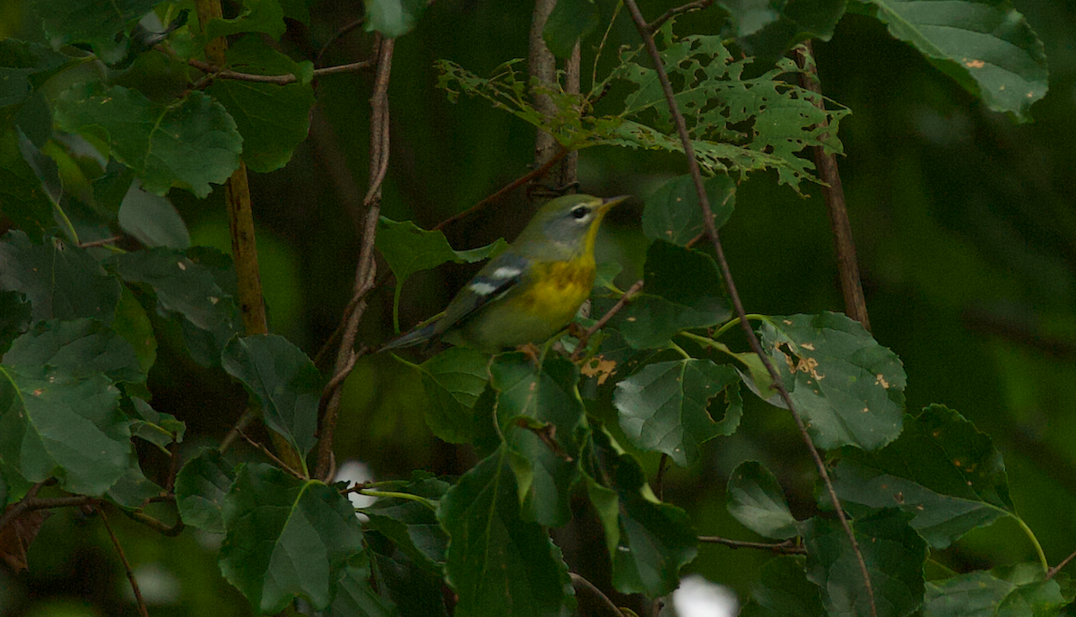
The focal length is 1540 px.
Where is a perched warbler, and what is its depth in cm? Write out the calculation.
Location: (525, 281)
Endpoints: (381, 348), (626, 197)
Apparent size = sqrt((626 - 381)**2 + (348 - 197)**2) = 288 px
Physical size ~ 11.7 cm
Distance = focal length * physical size / apparent size = 1540 * 11.7 / 288 = 62.6 cm
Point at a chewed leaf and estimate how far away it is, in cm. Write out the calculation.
Location: (837, 378)
Endpoints: (778, 316), (894, 438)
Apparent size = sqrt((894 - 778)**2 + (438 - 316)**2) = 168 px
Physical size ~ 5.8 cm
Distance = focal length * physical size / apparent size = 1540 * 5.8 / 168 = 53.2 cm
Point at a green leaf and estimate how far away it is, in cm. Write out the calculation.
Location: (724, 110)
Endpoints: (599, 84), (838, 140)
Apparent size = sqrt((838 - 599)**2 + (140 - 84)**2) = 245 px
Physical size ~ 9.7 cm
Distance = focal length * physical size / apparent size = 1540 * 9.7 / 245 = 61.0 cm
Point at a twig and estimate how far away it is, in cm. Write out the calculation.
Location: (364, 253)
Endpoints: (325, 476), (393, 43)
Apparent size = sqrt((393 - 325)**2 + (476 - 43)**2) = 438 px
Physical size ~ 17.5 cm
Distance = focal length * physical size / apparent size = 1540 * 17.5 / 438 = 61.5 cm
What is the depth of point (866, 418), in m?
0.524
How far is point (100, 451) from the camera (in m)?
0.503
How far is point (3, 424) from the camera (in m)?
0.498
